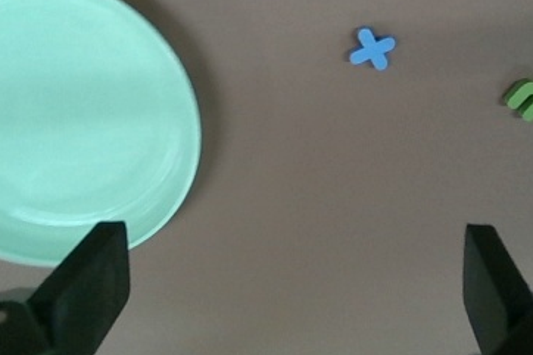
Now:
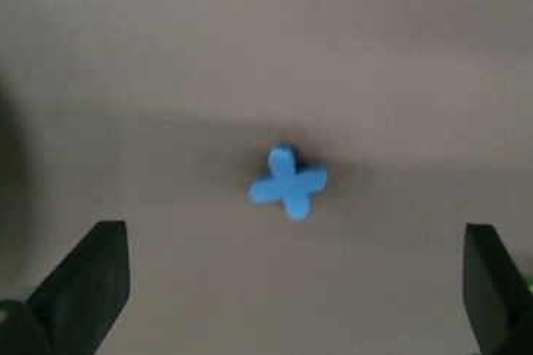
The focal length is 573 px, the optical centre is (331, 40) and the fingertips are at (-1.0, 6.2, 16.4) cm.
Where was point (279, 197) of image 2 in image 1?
[368, 58]
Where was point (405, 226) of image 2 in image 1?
[447, 61]
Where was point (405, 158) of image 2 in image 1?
[439, 19]
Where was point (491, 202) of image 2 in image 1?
[496, 36]
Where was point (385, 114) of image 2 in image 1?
out of view
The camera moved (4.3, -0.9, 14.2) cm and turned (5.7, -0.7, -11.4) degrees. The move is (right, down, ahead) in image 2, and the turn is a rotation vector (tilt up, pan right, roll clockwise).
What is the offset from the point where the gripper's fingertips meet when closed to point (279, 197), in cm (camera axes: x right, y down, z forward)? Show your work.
In image 1: (368, 58)
Lens distortion: small
With the camera's turn undone = (368, 58) rotated by (-5.7, 0.7, 11.4) degrees = (365, 123)
Shift in x = 365 - 279 = 86 px
Pixels from centre = 365 - 331 = 34 px
Depth = (focal length * move right - pixels from centre * move ahead) / shift = (573 * 4.3 - 34 * 14.2) / 86 = (2463.9 - 482.8) / 86 = 1981.1 / 86 = 23.0 cm
Right of the camera = (x - centre x) * depth / focal length = (279 - 331) * 23.0 / 573 = -2.1 cm
Down from the camera = (y - centre y) * depth / focal length = (197 - 40) * 23.0 / 573 = 6.3 cm
Offset = (right, down, depth) - fingertips = (-2.1, 6.3, 23.0) - (-1.0, 6.2, 16.4) = (-1.1, 0.1, 6.6) cm
Would the fingertips close on that exact spot? no
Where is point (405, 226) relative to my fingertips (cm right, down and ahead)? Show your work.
In image 1: (447, 61)
Lens distortion: small
With the camera's turn undone = (447, 61) rotated by (-5.7, 0.7, 11.4) degrees = (443, 142)
Shift in y = 142 - 226 = -84 px
Pixels from centre = 142 - 40 = 102 px
Depth = (focal length * move down - pixels from centre * move ahead) / shift = (573 * (-0.9) - 102 * 14.2) / (-84) = (-515.7 - 1448.4) / (-84) = -1964.1 / (-84) = 23.4 cm
Right of the camera = (x - centre x) * depth / focal length = (405 - 331) * 23.4 / 573 = 3.0 cm
Down from the camera = (y - centre y) * depth / focal length = (226 - 40) * 23.4 / 573 = 7.6 cm
Offset = (right, down, depth) - fingertips = (3.0, 7.6, 23.4) - (-1.0, 6.2, 16.4) = (4.0, 1.4, 7.0) cm
Would the fingertips close on that exact spot? no
